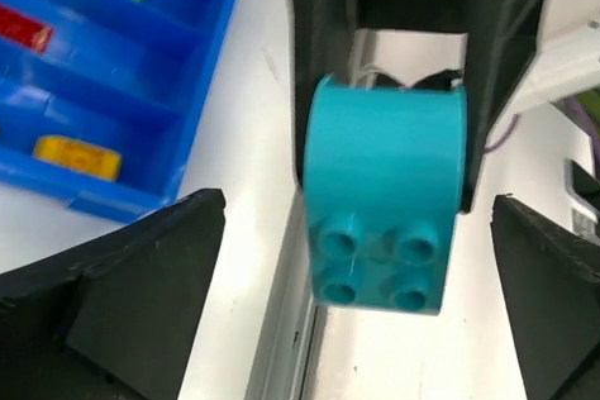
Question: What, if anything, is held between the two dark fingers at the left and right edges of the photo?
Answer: Nothing

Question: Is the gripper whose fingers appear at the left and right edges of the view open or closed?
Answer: Open

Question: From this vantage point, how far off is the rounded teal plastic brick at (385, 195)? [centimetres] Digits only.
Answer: 10.3

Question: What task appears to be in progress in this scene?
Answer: A teal brick held by black fingers at the top appears to be being handed over to the gripper carrying the camera.

